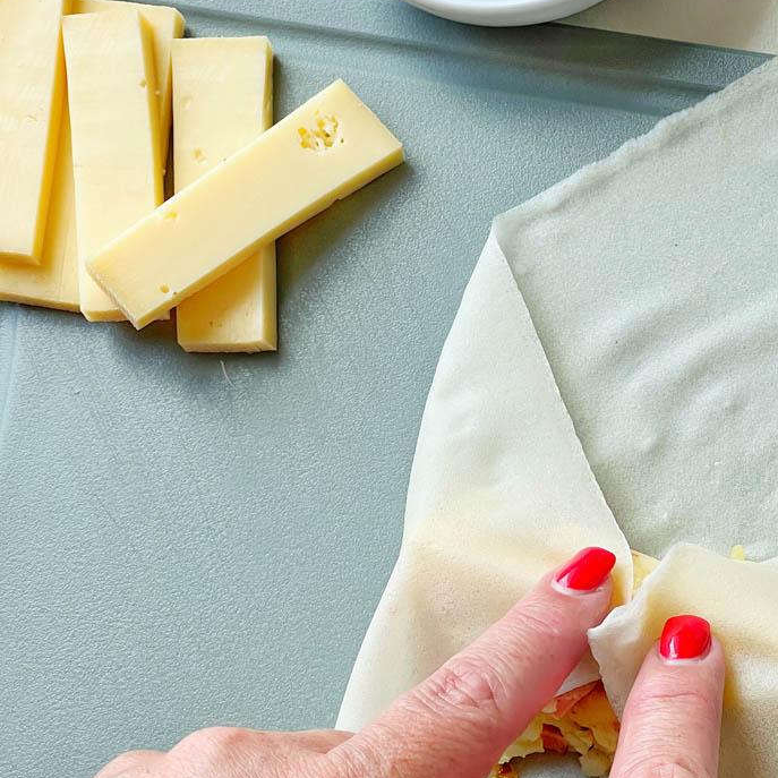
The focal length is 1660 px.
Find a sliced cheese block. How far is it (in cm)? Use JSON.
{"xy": [245, 204], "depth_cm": 41.5}
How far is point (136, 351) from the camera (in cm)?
42.8
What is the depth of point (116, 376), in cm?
42.7
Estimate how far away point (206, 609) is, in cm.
41.0
